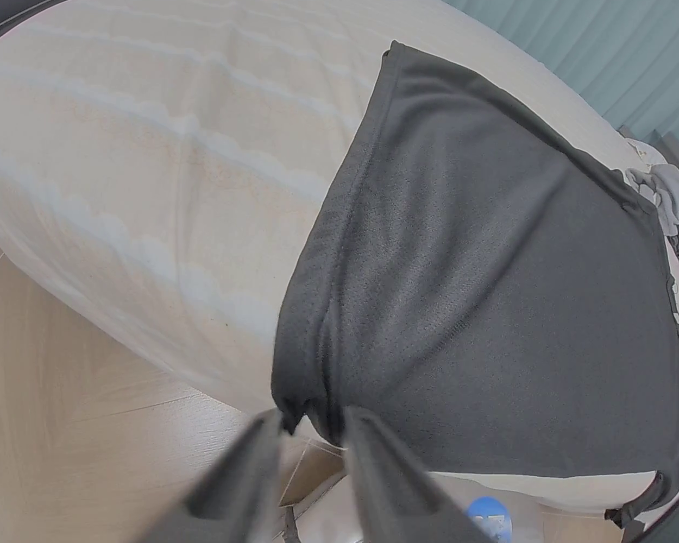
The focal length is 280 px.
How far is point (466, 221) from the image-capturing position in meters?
0.170

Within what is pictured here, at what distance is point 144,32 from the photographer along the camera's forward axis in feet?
0.579

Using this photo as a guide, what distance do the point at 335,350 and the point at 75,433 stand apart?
0.558 meters

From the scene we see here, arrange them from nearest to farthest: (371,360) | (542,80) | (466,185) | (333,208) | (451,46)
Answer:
(371,360), (333,208), (466,185), (451,46), (542,80)

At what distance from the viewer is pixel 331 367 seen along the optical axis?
0.115 meters

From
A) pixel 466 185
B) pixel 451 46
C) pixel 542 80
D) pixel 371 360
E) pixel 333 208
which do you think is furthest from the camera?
pixel 542 80

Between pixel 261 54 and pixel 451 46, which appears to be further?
pixel 451 46

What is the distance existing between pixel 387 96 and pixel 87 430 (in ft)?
2.133

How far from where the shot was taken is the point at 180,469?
14.57 inches

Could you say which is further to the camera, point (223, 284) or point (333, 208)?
point (333, 208)

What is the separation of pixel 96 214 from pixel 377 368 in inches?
6.26

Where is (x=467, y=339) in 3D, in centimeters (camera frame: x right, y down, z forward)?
(6.5, 3.4, 13.4)

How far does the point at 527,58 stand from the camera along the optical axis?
2.463ft

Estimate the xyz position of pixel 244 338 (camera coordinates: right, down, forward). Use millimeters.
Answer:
(-44, 31, 124)

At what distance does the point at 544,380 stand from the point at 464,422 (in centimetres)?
6.2

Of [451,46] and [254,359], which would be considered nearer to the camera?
[254,359]

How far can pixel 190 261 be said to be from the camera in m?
0.119

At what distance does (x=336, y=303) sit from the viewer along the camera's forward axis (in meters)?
0.124

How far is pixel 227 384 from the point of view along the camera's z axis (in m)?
0.172

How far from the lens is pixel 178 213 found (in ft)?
0.400

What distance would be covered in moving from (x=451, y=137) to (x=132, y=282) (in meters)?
0.249

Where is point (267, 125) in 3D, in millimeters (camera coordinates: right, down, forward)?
(-44, -92, 162)

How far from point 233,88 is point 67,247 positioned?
15.2 cm
